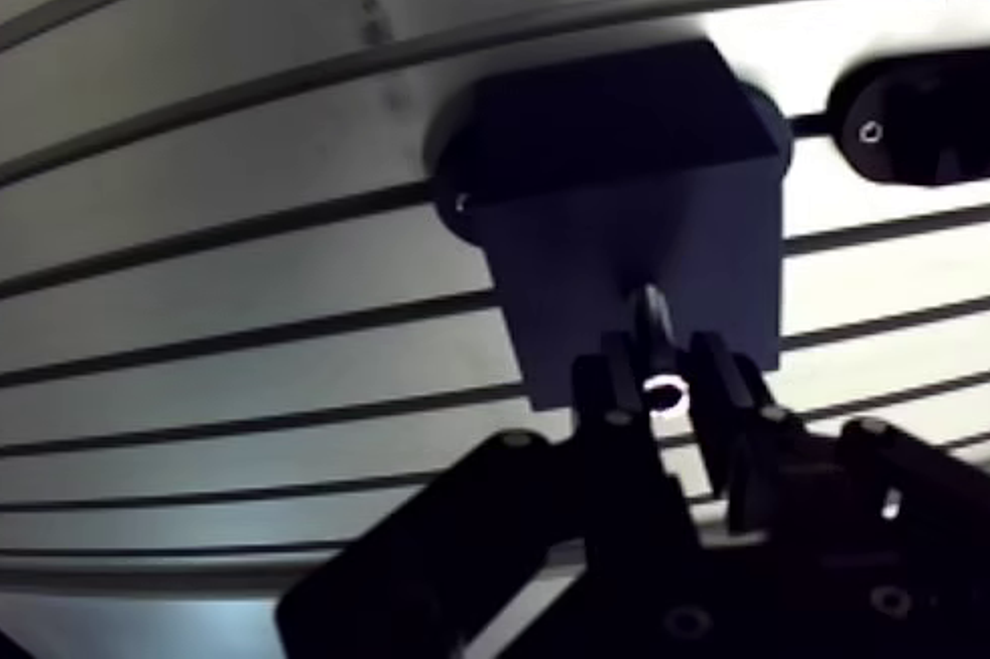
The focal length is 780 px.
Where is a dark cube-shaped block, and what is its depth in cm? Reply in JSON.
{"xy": [622, 164], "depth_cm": 18.2}
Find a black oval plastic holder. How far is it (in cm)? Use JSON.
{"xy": [956, 111], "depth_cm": 21.4}
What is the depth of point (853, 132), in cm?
23.6
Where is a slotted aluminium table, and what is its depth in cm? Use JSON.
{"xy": [178, 305], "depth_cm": 28.9}
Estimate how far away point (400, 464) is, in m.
0.35
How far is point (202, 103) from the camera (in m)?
0.24
